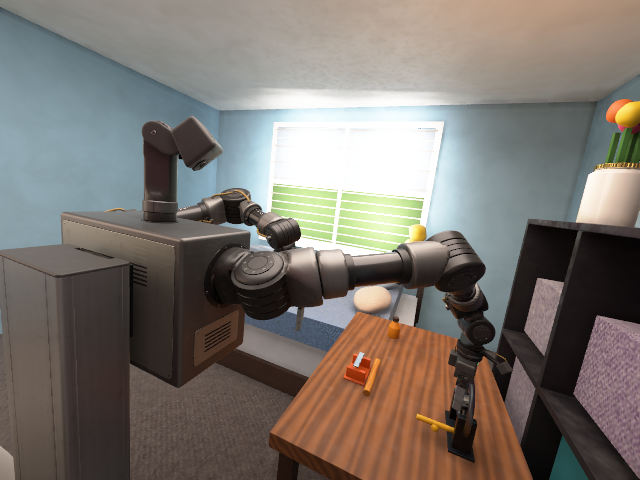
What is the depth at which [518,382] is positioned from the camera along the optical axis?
43.37 inches

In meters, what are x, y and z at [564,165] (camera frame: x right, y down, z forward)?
(2.388, -0.728, 2.560)

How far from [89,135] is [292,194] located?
2.251 meters

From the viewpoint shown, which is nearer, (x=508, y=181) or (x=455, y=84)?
(x=455, y=84)

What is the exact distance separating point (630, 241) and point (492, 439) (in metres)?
0.697

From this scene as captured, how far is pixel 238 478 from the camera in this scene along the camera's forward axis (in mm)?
1370

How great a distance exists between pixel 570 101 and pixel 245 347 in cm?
371.9

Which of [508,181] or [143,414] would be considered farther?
[508,181]

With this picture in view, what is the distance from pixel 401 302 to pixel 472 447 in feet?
6.834

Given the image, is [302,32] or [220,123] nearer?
[302,32]

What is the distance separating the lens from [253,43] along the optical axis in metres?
2.117

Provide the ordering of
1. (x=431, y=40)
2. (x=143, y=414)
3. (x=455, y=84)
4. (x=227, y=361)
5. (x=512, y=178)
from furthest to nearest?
(x=512, y=178)
(x=455, y=84)
(x=227, y=361)
(x=431, y=40)
(x=143, y=414)

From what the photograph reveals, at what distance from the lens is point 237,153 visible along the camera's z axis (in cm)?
404.2

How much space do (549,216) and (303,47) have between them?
282.6 cm

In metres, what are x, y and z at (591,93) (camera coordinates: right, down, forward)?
(2.379, -1.284, 2.297)

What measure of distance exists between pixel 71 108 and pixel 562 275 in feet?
12.817

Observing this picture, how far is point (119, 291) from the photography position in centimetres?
42.0

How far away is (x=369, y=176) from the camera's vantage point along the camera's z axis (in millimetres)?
3276

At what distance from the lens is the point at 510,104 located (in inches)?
105.30

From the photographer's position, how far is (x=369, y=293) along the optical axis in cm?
209.1

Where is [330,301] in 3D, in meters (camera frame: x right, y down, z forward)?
(0.086, 0.506, 2.157)

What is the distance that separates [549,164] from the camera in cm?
260.3

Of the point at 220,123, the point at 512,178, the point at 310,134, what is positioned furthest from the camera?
the point at 220,123
